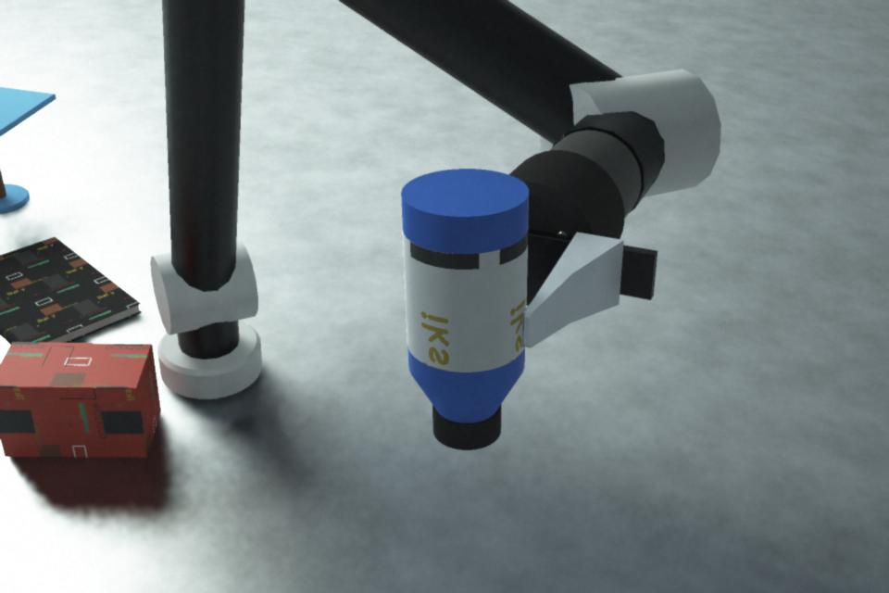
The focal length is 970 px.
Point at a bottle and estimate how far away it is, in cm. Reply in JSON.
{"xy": [465, 296], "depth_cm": 36.7}
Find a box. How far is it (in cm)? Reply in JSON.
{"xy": [78, 399], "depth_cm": 80.9}
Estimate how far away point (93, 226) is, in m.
1.180
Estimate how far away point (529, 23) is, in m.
0.576
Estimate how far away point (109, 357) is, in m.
0.839
